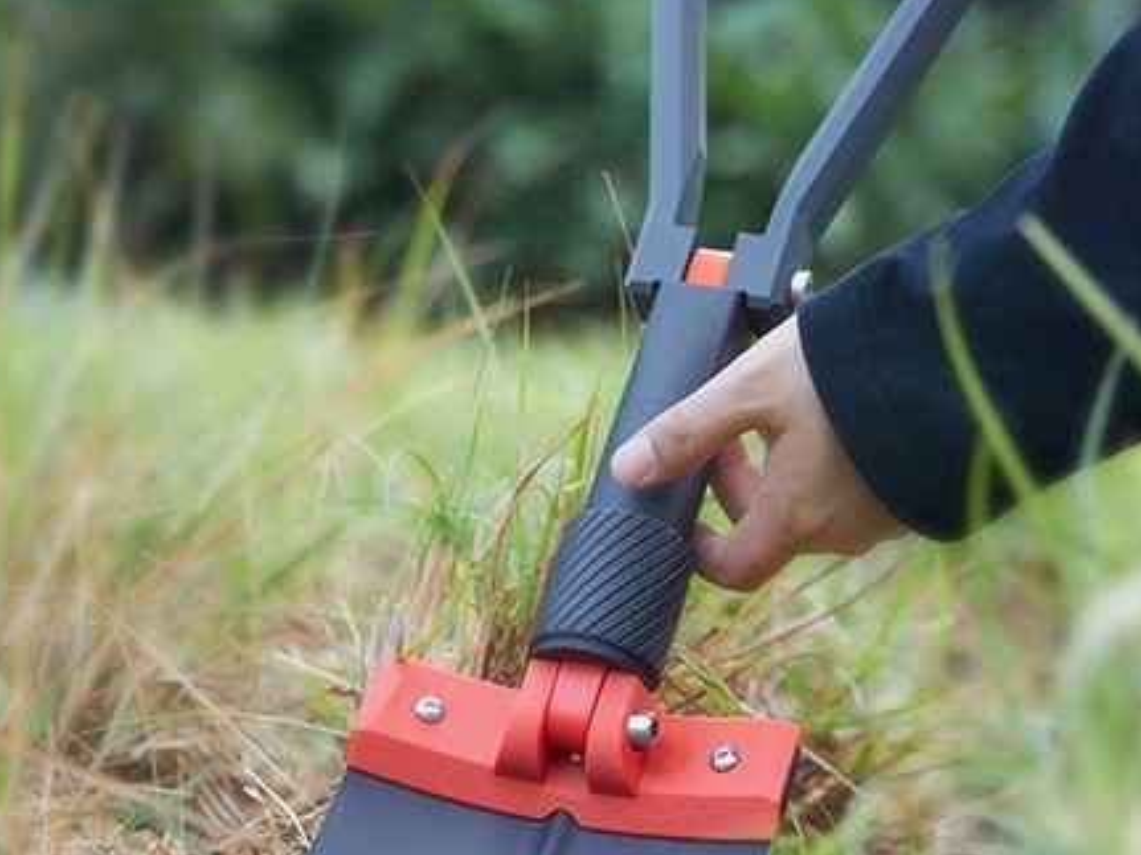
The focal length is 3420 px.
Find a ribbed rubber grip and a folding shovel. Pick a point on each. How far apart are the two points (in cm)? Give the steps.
Ribbed rubber grip: at (615, 594), depth: about 113.3 cm
Folding shovel: at (575, 766), depth: about 115.3 cm
Gap across the image: about 6.0 cm
Depth gap = 115.3 - 113.3 = 2.0 cm
Straight-line distance = sqrt(gap across the image^2 + depth gap^2) = sqrt(6.0^2 + 2.0^2) = 6.3 cm
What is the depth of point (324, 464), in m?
1.36
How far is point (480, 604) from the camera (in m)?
1.23
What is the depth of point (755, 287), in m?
1.18
